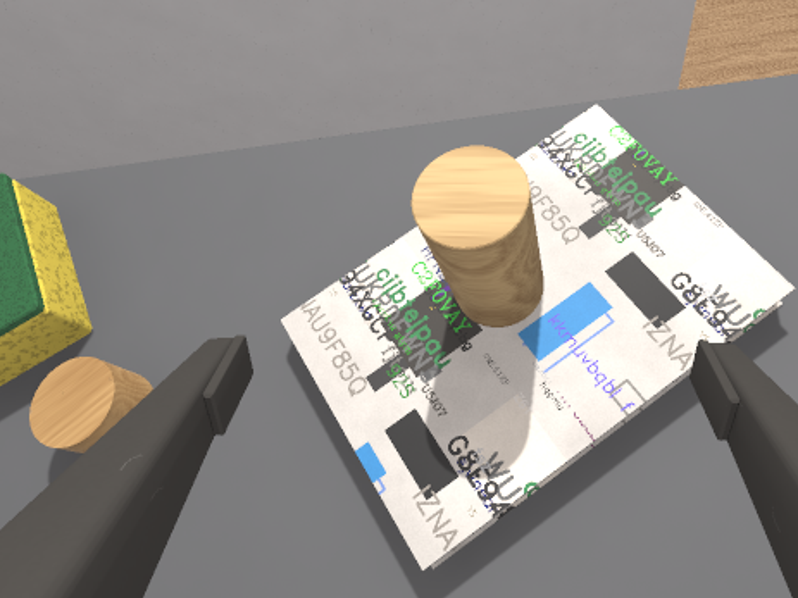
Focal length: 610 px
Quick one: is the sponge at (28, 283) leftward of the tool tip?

yes

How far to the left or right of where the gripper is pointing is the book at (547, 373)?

right: 33 mm

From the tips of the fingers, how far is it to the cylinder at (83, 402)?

256 mm

